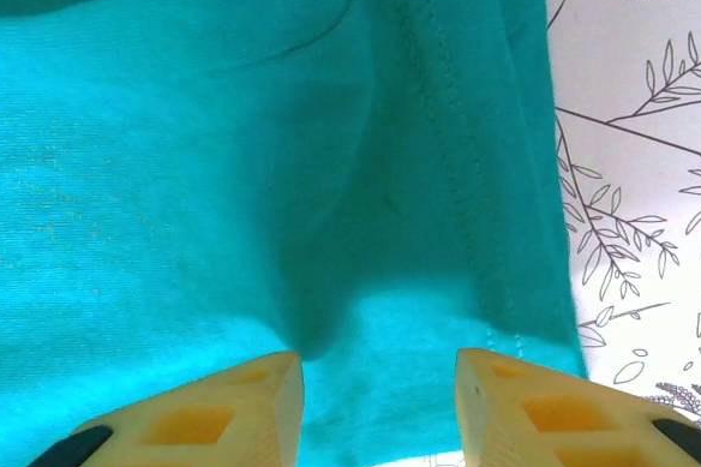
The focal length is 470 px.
Q: Is the green fabric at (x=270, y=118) beyond where the jaws end up after a 12 mm advance along their pointing direction? Yes or no?
A: yes
Q: Which way, up or down in its own camera frame, should the end effector shift to point directly at the green fabric? Reply in plain English.
A: Up, in the image.
Q: what sideways move puts the gripper in line with the green fabric in mm? Reply in plain English.
A: Around 23 mm to the left.
